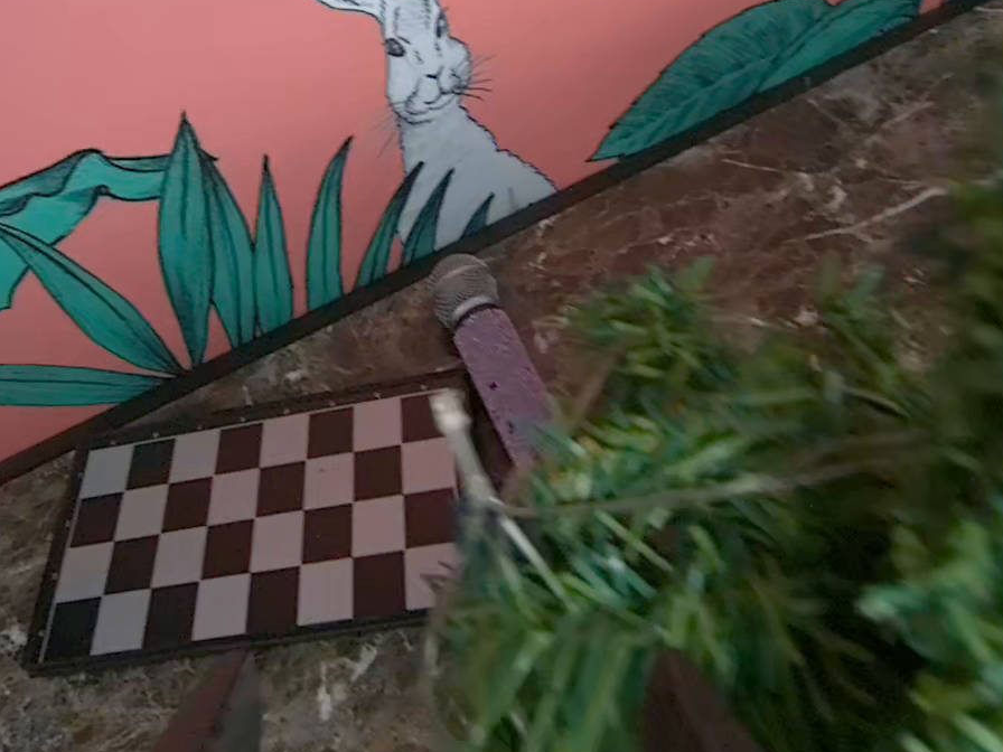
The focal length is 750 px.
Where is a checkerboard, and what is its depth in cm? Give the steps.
Location: (274, 527)
Edge pixels: (223, 424), (256, 641)
Apparent size = √((256 − 223)² + (641 − 424)²) = 219 px
True size ≈ 13.6 cm
Depth = focal length × true size / apparent size = 750 × 13.6 / 219 = 46.6 cm
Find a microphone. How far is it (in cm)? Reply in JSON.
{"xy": [468, 303], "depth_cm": 52.0}
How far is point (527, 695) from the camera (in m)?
0.138
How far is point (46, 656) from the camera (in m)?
0.445
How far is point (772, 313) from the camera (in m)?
0.514
